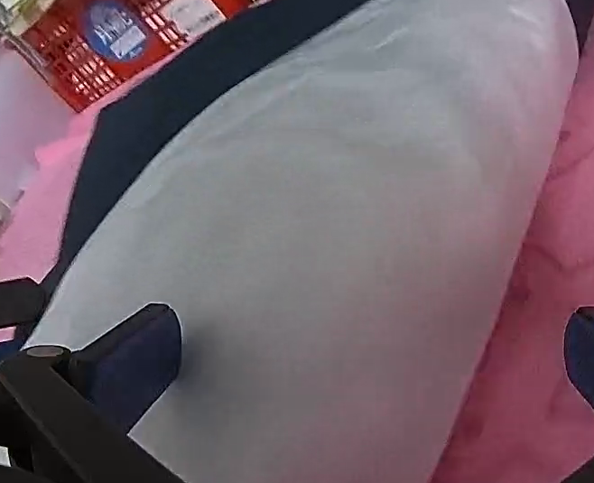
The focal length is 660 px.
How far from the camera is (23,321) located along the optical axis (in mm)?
276

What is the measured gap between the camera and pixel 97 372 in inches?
3.92

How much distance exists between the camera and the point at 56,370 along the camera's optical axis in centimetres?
9.3

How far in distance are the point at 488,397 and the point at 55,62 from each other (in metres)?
0.710

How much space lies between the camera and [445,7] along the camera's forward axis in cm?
19.2

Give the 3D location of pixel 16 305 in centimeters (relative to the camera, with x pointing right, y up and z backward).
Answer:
(-12.0, -3.0, -27.4)

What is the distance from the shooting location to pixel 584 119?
20.8cm

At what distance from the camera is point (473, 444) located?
16.4 cm

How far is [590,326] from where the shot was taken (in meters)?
0.116

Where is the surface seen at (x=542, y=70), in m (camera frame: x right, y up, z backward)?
(0.071, 0.049, -0.184)

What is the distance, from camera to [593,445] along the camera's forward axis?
0.140 meters

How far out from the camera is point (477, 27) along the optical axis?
0.608 feet

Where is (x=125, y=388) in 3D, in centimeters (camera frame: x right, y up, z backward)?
(-2.8, -2.4, -10.8)
